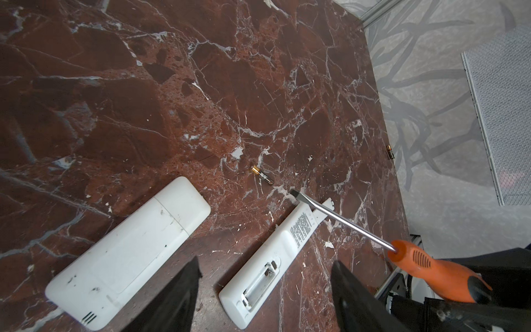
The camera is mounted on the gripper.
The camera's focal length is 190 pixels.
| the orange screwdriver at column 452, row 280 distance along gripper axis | 0.029 metres. |
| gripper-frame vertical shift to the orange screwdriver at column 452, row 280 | 0.053 metres down. |
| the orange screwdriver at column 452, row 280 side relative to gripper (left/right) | Right. |
